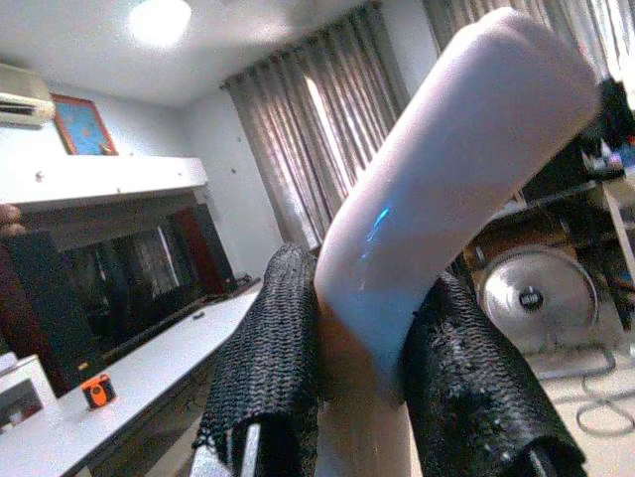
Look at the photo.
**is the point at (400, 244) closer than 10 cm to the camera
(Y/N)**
Y

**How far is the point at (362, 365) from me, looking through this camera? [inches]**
approximately 2.9 in

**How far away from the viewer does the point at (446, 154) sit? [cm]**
approximately 6.2 cm

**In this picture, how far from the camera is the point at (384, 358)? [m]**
approximately 0.072 m

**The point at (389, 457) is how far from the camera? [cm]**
approximately 8.4 cm

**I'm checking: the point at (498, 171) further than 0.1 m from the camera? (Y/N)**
N

